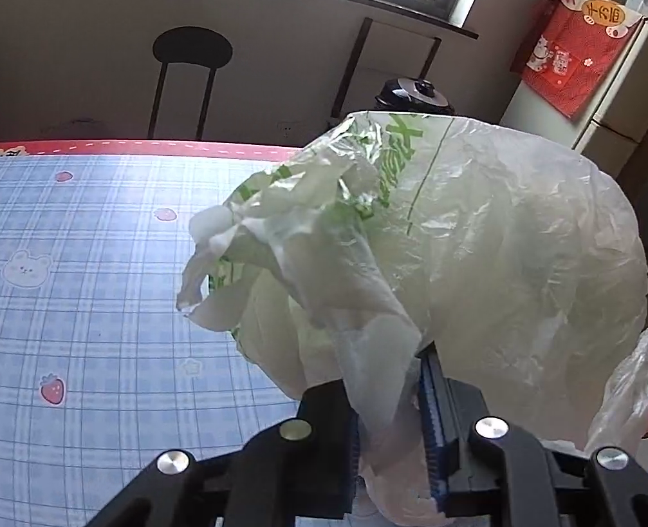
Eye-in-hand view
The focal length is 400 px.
camera-to-point at 253,339 distance:
12.5 centimeters.
the point at 212,409-the point at 255,3 closer to camera:
The point at 212,409.
the point at 79,145 camera depth:
51.7 centimeters.
farther from lens, the point at 445,156 or the point at 108,12:
The point at 108,12.
the point at 70,99 camera range:
105.7 centimeters.
the point at 79,145 ↔ the point at 255,3 distance:
89.2 centimeters.
